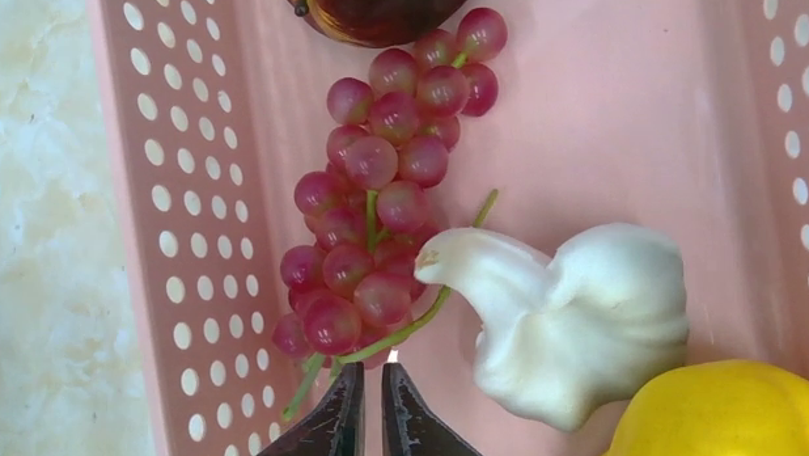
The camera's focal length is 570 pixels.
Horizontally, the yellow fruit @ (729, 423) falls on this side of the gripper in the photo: right
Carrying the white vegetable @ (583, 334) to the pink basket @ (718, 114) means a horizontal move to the right in the frame.
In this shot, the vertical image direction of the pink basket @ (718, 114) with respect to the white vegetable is up.
